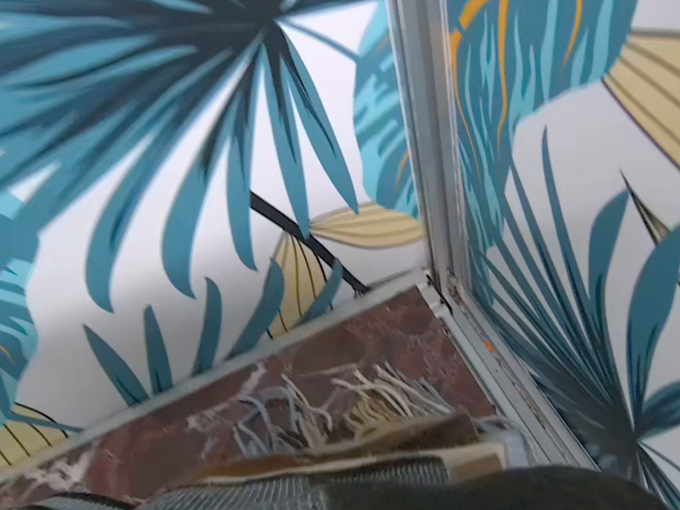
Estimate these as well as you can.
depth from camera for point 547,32 Around 0.282 metres.
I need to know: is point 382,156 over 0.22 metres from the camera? Yes.
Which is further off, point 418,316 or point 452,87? Point 418,316 is the more distant one.
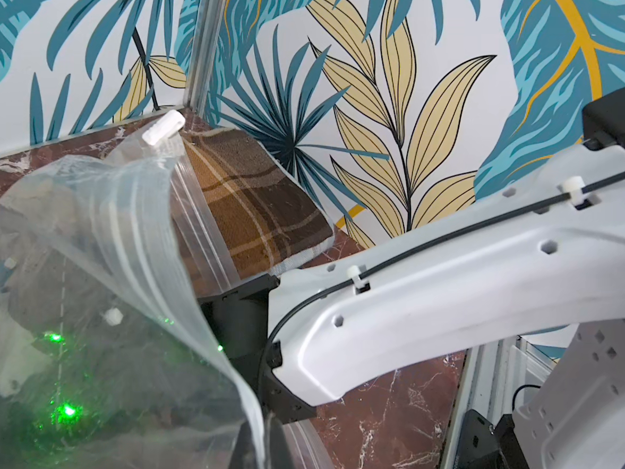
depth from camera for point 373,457 Around 0.436 metres.
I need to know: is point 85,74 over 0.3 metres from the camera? Yes.
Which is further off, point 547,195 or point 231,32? Point 231,32 is the more distant one.
